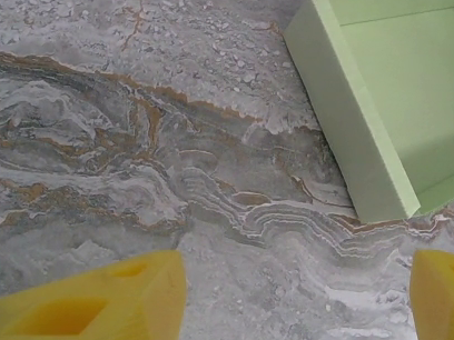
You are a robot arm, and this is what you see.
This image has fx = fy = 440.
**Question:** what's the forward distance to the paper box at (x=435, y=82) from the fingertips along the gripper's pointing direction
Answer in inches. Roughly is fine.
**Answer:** The paper box at (x=435, y=82) is 7 in ahead.

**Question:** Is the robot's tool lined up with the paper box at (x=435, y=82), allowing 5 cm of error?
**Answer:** no

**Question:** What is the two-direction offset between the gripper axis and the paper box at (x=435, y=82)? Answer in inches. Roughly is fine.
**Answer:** You'd move 3 in right and 1 in down.

